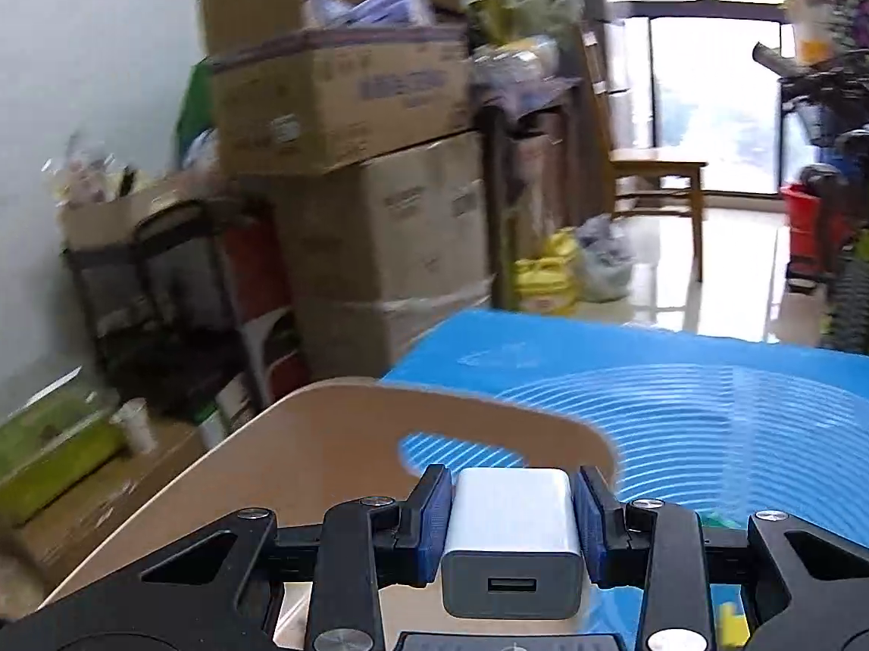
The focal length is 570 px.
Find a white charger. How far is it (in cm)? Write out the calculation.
Position in the image: (514, 538)
Opposite edges: (446, 543), (579, 544)
Apparent size = √((579 - 446)² + (544 - 543)²) = 133 px
True size ≈ 2.6 cm
Depth = focal length · true size / apparent size = 570 · 2.6 / 133 = 11.1 cm
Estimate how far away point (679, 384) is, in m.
0.52
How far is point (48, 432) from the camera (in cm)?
71.3
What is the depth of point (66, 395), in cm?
75.4
